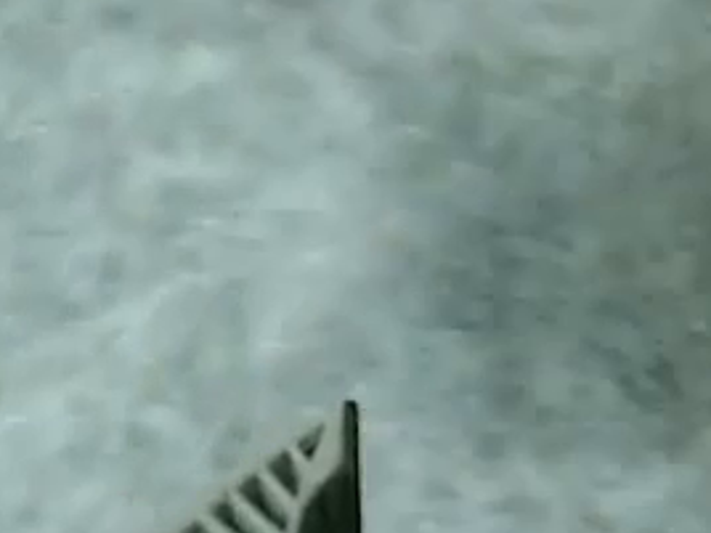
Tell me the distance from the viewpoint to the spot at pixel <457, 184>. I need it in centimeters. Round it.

~15 cm

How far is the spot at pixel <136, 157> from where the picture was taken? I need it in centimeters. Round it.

~15 cm

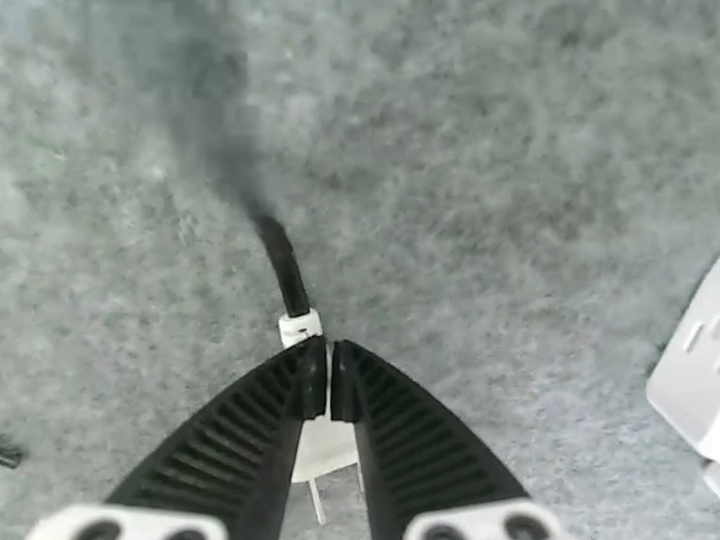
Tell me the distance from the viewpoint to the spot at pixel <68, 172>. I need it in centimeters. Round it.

~11 cm

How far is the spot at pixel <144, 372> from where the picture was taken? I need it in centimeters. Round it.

~13 cm

